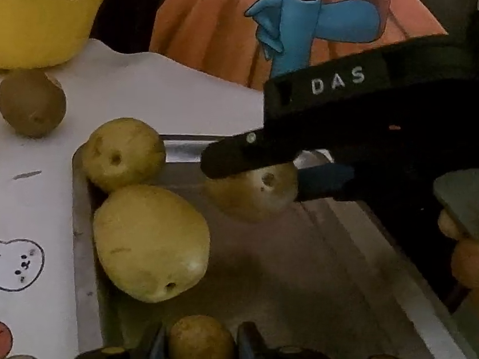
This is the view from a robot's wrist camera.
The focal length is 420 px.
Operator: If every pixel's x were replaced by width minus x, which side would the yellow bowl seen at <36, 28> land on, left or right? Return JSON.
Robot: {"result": "right"}
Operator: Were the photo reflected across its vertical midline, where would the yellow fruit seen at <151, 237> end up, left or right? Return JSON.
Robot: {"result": "right"}
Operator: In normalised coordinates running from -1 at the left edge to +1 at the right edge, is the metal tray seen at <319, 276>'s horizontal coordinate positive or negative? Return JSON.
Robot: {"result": "positive"}
